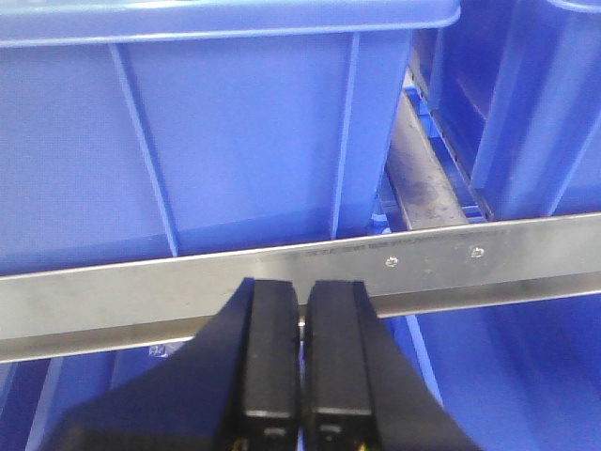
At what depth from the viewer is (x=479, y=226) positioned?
293 millimetres

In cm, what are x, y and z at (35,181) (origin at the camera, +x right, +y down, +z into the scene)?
(-13.5, -1.2, 24.9)

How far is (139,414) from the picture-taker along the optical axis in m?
0.061

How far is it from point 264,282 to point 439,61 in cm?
35.6

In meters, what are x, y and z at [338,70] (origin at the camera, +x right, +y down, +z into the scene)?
(0.025, -0.067, 0.234)

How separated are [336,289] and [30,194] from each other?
0.688ft

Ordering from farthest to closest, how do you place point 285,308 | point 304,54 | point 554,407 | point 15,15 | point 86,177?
point 554,407 > point 86,177 > point 304,54 > point 15,15 > point 285,308

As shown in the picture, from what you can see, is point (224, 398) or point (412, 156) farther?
point (412, 156)

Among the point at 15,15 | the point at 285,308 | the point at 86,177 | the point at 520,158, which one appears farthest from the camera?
the point at 520,158

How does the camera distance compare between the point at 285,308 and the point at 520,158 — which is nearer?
the point at 285,308

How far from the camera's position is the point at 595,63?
23.5cm

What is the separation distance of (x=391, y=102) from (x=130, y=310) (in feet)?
0.684

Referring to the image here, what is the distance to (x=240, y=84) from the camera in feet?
0.751

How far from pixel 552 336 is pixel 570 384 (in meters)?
0.095

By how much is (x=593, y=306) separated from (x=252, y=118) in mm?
844

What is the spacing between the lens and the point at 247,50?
0.219 meters

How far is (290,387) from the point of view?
8.4 cm

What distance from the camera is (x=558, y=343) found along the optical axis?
88.4cm

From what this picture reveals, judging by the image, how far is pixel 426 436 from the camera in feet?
0.208

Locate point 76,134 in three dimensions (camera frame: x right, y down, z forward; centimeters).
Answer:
(-10.8, -3.5, 23.6)

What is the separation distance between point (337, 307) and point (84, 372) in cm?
80.4

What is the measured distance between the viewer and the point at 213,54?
217mm
